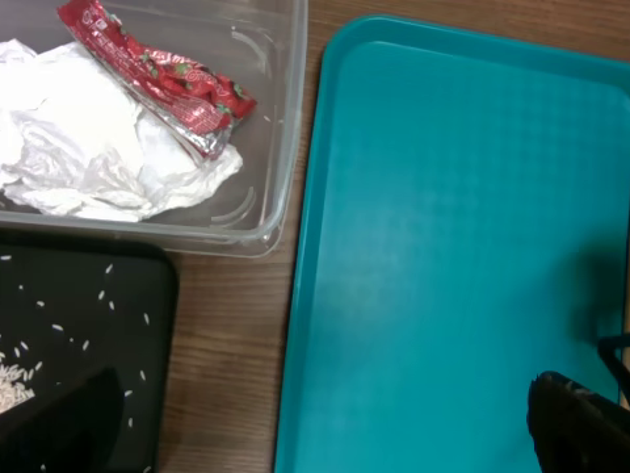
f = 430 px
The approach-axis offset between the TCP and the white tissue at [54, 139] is 21 cm.
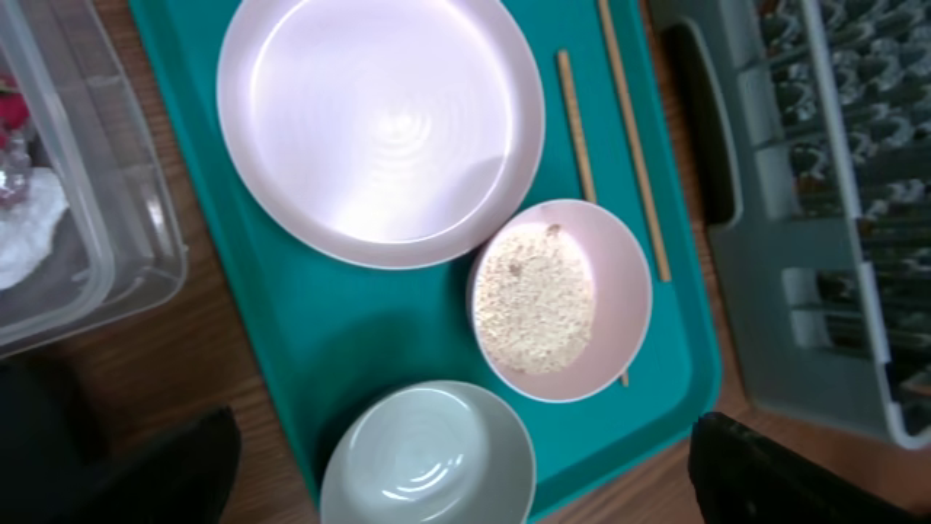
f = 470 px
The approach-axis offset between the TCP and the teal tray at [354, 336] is 17 cm.
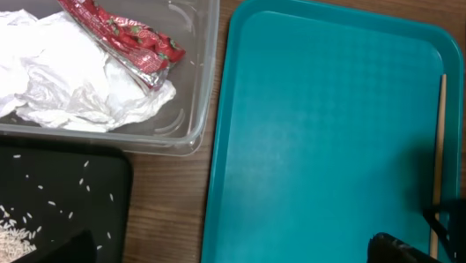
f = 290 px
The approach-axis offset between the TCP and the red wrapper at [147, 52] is 23 cm.
